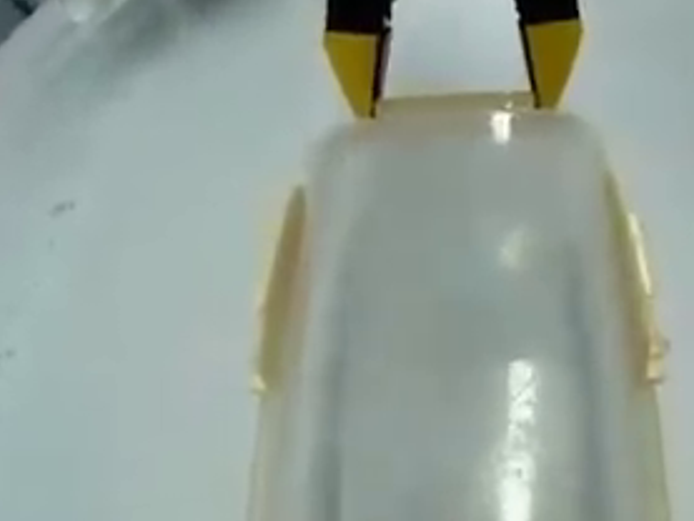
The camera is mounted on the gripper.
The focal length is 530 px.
Measured from the camera, is pixel (319, 53) farther than pixel (274, 134)?
=> Yes
Measured from the camera, is pixel (181, 331) farther than pixel (134, 176)?
=> No
Measured from the camera, is pixel (615, 26) farther than pixel (113, 21)?
=> No
Quick one: depth of pixel (580, 76) (centimetres)? Roughly is fine. Say it as you would aloud.
=> Thirty-one centimetres
what is distance between pixel (113, 21) and pixel (615, 26)
Measure in centimetres. Roughly is fine. Say it as you would aloud.
=> Sixty-one centimetres
How far do you reckon pixel (580, 76) is from pixel (319, 53) (centimetres)? Roughly is fine. Say it as you would aloud.
=> Nineteen centimetres
